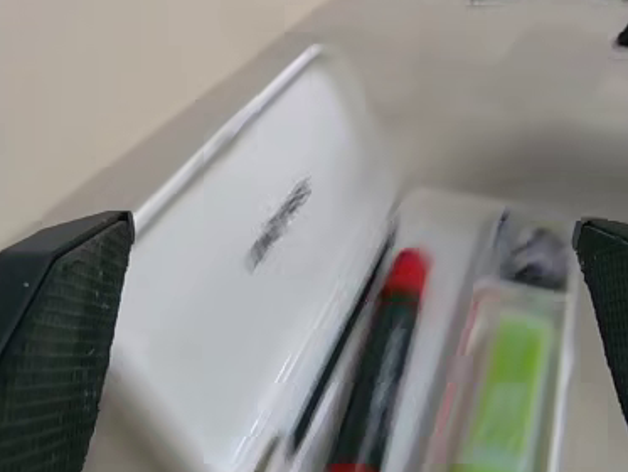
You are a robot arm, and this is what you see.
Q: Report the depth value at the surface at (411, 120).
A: About 42.3 centimetres from the camera.
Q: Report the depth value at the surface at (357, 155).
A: About 30.6 centimetres from the camera.
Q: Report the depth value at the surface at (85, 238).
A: About 8.6 centimetres from the camera.
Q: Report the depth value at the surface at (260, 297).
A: About 23.5 centimetres from the camera.
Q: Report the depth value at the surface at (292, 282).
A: About 25.2 centimetres from the camera.
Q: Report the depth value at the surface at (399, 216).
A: About 33.8 centimetres from the camera.
